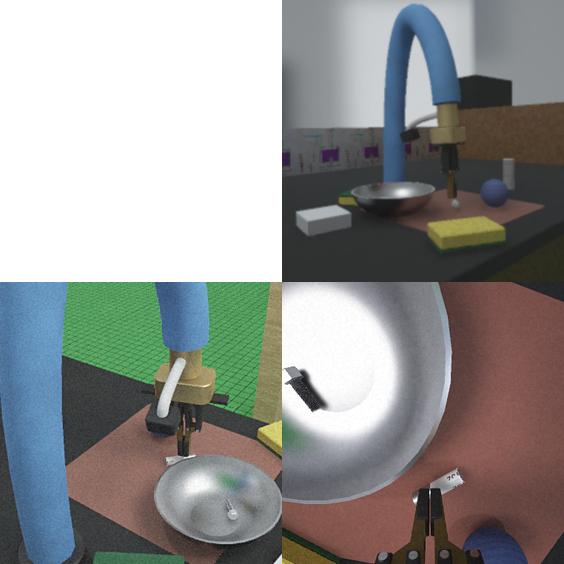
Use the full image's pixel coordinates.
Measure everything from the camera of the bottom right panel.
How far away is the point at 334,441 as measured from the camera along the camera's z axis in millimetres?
150

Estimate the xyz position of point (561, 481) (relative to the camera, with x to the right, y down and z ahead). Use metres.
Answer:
(0.136, 0.058, 0.165)

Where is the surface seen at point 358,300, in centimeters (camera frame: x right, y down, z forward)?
(-4.1, -7.9, 12.5)

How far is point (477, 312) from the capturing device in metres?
0.13

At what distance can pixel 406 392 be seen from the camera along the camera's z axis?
133 mm

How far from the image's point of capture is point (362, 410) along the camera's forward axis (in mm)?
148

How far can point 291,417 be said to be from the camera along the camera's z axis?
0.15m

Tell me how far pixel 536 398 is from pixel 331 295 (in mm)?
165

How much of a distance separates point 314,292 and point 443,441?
0.450 ft

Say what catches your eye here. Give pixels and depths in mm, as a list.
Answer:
- battery (443, 483): 156 mm
- ball (501, 563): 135 mm
- bowl (344, 353): 137 mm
- bolt (297, 383): 136 mm

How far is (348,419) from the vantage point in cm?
15.1

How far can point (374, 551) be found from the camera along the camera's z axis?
0.660 ft

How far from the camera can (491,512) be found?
179mm
